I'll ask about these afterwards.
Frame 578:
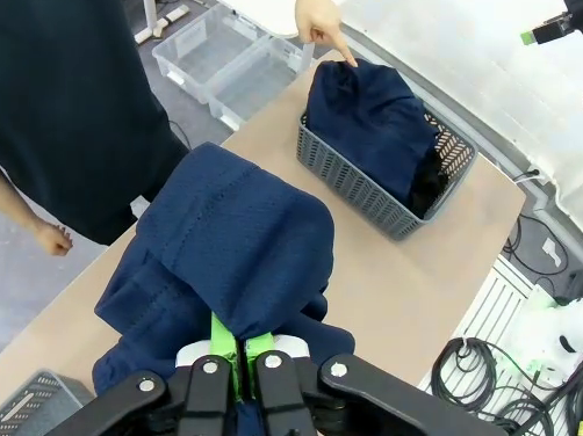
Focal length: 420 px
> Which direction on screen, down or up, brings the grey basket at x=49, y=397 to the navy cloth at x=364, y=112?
Up.
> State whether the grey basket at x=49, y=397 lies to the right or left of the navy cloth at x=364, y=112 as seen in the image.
Left.
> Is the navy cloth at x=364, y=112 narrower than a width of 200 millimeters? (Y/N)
N.
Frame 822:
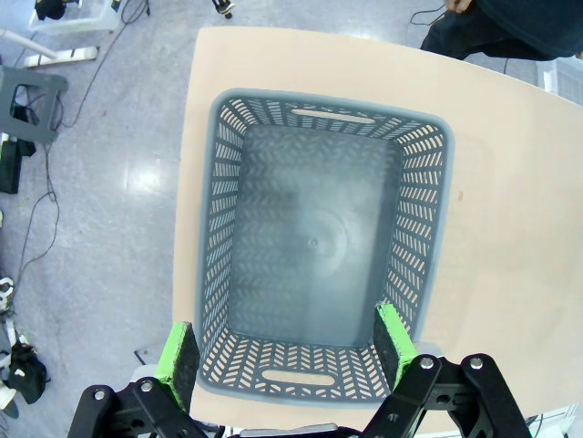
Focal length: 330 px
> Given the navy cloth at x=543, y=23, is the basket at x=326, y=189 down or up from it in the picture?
Down.
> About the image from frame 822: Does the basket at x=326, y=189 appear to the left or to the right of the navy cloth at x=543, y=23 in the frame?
Left.
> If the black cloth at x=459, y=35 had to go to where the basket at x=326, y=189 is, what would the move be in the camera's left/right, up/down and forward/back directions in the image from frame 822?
Left 386 millimeters, down 435 millimeters and back 270 millimeters.
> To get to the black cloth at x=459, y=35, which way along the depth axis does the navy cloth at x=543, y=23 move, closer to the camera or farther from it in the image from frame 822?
Farther.
